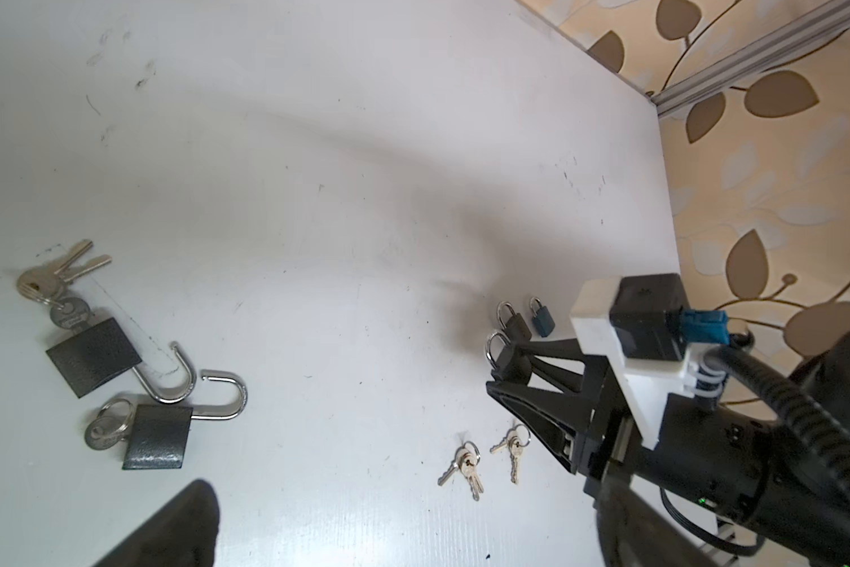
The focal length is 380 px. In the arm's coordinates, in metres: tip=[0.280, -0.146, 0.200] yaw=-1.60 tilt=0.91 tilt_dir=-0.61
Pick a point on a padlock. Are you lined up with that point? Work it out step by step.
Padlock: at (540, 314)
Going straight down, the gripper lands at: (237, 437)
Offset right in the image ≈ 0.301 m
Offset up in the image ≈ 0.104 m
Image right, in the arm's axes = (cos(yaw), sin(yaw)) = (cos(-1.60), sin(-1.60)) = (-0.029, -1.000)
Image up, in the arm's axes = (-sin(yaw), cos(yaw)) = (1.000, -0.029)
Move = offset right * image right + offset up * image up = 0.301 * (-0.029, -1.000) + 0.104 * (1.000, -0.029) = (0.095, -0.304) m
Target = tip + move = (0.280, -0.146) + (0.095, -0.304) = (0.375, -0.450) m
Distance to move = sqrt(0.095^2 + (-0.304)^2) = 0.318 m
Lined up (within 0.02 m)? 0.318 >= 0.02, so no
